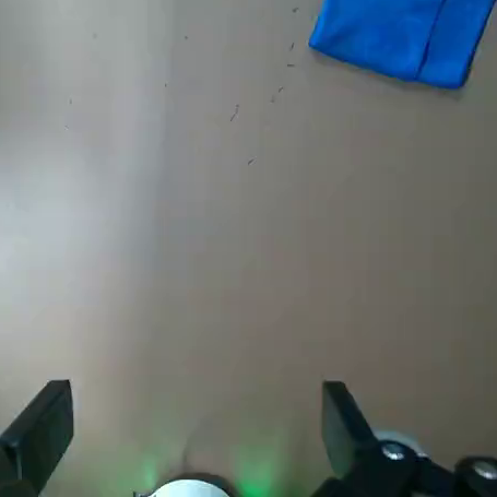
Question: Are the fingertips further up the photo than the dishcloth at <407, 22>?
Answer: no

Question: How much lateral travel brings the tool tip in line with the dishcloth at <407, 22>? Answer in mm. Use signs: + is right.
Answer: 201

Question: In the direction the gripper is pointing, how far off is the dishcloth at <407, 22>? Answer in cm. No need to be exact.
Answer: 32

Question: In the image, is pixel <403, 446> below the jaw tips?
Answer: yes

